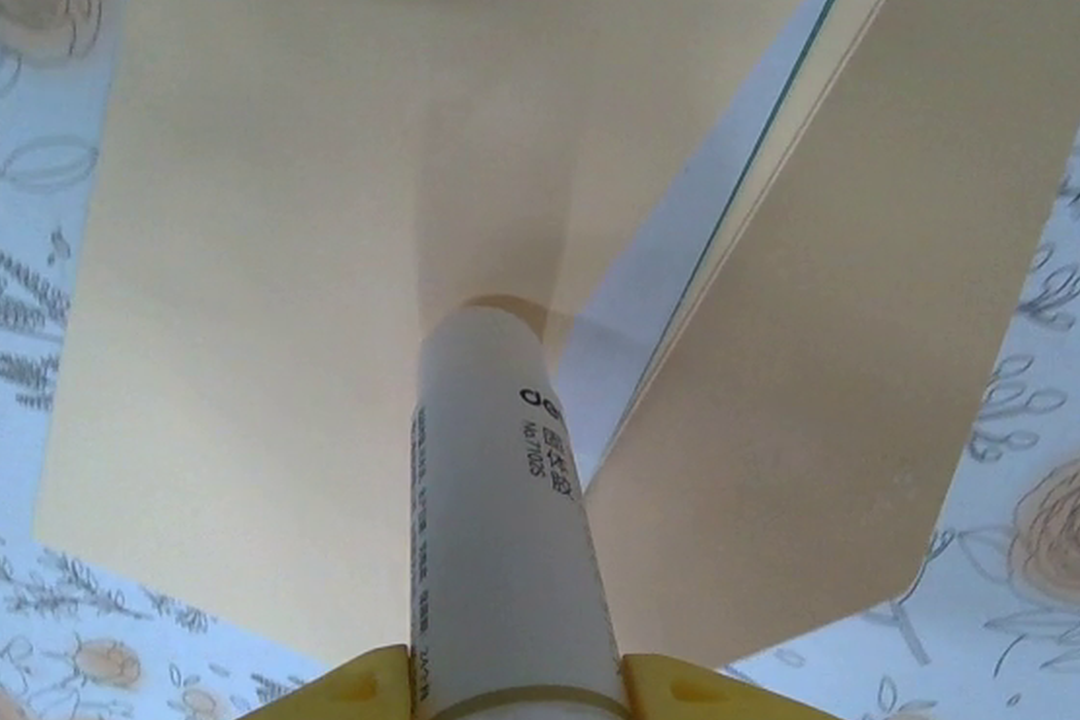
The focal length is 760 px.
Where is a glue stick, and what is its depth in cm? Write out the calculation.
Location: (495, 483)
Edge pixels: (410, 591), (601, 585)
Apparent span = sqrt((601 - 410)^2 + (591 - 585)^2) = 191 px
Physical span: about 2.3 cm
Depth = focal length * physical span / apparent span = 760 * 2.3 / 191 = 9.2 cm
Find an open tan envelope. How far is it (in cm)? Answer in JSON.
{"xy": [261, 290], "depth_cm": 14.5}
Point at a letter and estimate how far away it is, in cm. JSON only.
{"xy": [637, 310], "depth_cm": 13.6}
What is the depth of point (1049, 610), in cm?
15.6
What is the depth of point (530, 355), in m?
0.13
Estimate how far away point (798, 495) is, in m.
0.15
